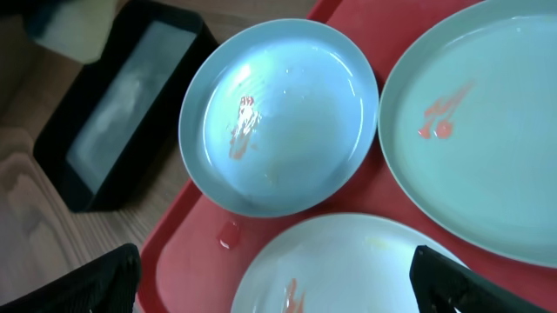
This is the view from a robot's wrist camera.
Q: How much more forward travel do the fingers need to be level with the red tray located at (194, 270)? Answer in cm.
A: About 12.5 cm.
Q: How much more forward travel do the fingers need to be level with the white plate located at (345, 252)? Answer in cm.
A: About 9.1 cm.
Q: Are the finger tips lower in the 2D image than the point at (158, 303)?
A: No.
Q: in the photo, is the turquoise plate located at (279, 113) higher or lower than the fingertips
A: In the photo, the turquoise plate located at (279, 113) appears higher than the fingertips.
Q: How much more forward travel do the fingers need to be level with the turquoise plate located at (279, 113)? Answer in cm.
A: About 18.5 cm.
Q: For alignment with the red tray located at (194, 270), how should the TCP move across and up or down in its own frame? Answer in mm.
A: To center the red tray located at (194, 270) on the tool axis, the gripper moves 78 mm to the left and 139 mm down.
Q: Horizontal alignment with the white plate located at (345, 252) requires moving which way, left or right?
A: Right for the white plate located at (345, 252).
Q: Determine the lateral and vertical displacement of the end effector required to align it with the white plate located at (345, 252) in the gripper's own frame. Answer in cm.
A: Go 5.2 cm to the right and 8.3 cm down.
